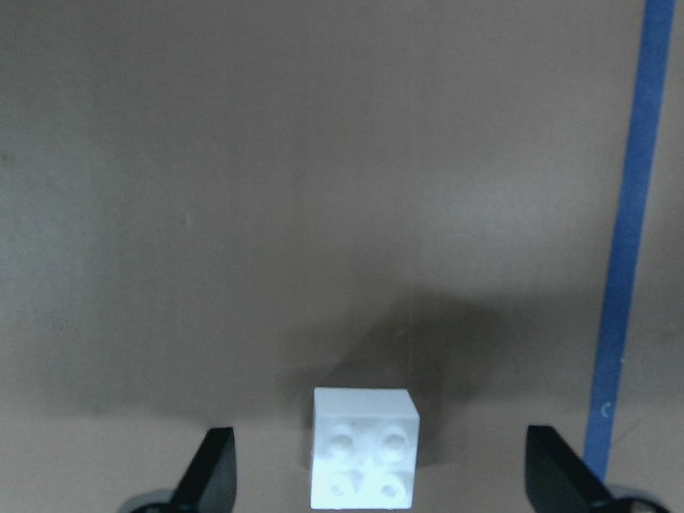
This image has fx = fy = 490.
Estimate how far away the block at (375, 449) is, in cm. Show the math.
Real span ≈ 3.1 cm
Opposite edges: (312, 448), (415, 450)
Span in the image = √((415 − 312)² + (450 − 448)²) = 103 px
Distance from the camera = focal length × real span ÷ span in the image = 490 × 3.1 ÷ 103 = 14.7 cm
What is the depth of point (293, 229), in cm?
15.4
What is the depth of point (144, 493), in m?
0.164
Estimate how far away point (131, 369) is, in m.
0.156
